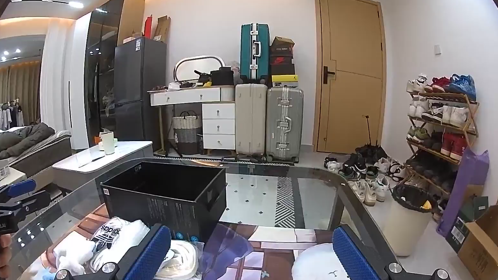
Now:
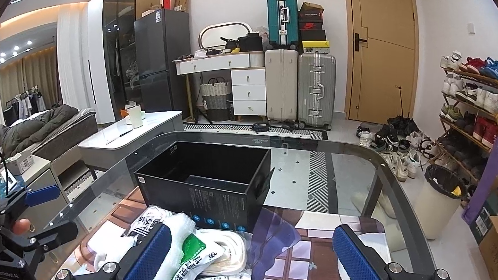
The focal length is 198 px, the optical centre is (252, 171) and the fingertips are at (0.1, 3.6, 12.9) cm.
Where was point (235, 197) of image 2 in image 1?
[186, 206]
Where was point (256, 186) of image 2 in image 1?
[209, 201]
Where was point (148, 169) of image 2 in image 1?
[113, 183]
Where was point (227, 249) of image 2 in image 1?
[179, 256]
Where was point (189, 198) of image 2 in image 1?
[147, 208]
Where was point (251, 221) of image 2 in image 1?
[204, 233]
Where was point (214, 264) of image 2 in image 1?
[165, 268]
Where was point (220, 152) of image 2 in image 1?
[180, 172]
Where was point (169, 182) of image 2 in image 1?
[129, 193]
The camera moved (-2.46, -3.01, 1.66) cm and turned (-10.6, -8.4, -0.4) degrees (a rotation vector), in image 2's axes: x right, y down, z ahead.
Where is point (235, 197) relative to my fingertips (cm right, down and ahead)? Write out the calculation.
Match in image 1: (186, 206)
Lens distortion: small
Corrected for the turn = (186, 206) rotated by (10.6, 8.4, 0.4) degrees = (218, 168)
Shift in y = 168 − 197 = -29 px
Pixels from centre = 168 − 171 = -3 px
Depth = (focal length × move down − pixels from centre × move ahead) ÷ shift = (198 × (-3.01) − (-3) × 1.66) ÷ (-29) = (-595.98 − (-4.98)) ÷ (-29) = -591 ÷ (-29) = 20.4 cm
Right of the camera = (x − centre x) × depth ÷ focal length = (235 − 252) × 20.4 ÷ 198 = -1.8 cm
Down from the camera = (y − centre y) × depth ÷ focal length = (197 − 171) × 20.4 ÷ 198 = 2.7 cm
Offset = (right, down, depth) − fingertips = (-1.8, 2.7, 20.4) − (0.1, 3.6, 12.9) = (-1.9, -0.9, 7.5) cm
Between the fingers? no
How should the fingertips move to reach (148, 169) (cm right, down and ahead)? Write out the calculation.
Match in image 1: (113, 183)
Lens distortion: too large to triangulate
Depth ≈ 27.6 cm
Right of the camera ≈ -16.1 cm
Down from the camera ≈ -0.3 cm
Offset = (right, down, depth) − fingertips = (-16.1, -0.3, 27.6) − (0.1, 3.6, 12.9) = (-16.2, -3.9, 14.7) cm
Between the fingers? no
